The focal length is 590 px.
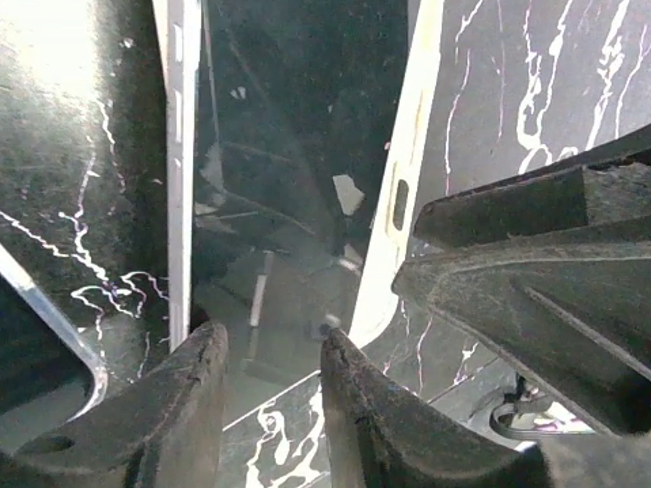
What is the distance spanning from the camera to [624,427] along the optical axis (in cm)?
16.2

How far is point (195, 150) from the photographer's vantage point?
120 millimetres

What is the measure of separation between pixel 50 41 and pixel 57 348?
0.068 metres

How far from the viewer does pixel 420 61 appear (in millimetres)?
164

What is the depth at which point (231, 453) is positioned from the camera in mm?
216

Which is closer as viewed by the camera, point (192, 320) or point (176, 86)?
point (176, 86)

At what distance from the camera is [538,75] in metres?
0.228

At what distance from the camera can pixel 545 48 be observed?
0.732ft

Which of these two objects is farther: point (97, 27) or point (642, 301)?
point (642, 301)

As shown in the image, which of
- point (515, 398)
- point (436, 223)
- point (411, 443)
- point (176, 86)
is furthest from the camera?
point (515, 398)

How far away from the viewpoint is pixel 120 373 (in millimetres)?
162

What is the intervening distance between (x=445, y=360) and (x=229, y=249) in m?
0.181

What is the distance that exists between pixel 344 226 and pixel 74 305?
0.077 meters

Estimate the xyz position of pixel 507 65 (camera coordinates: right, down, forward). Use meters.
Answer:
(0.063, -0.062, 0.213)

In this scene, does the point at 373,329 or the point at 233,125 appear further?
the point at 373,329

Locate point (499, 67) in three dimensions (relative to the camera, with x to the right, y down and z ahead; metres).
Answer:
(0.059, -0.061, 0.210)

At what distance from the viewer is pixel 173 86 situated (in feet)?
0.375

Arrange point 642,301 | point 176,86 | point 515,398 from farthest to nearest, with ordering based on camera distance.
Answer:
point 515,398, point 642,301, point 176,86

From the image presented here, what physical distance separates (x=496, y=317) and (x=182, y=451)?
0.376 feet

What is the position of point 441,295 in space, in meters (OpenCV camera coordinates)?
(0.033, 0.015, 0.175)

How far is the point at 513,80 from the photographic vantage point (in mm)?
220

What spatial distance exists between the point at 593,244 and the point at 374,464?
0.329 feet

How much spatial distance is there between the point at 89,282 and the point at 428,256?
3.71 inches
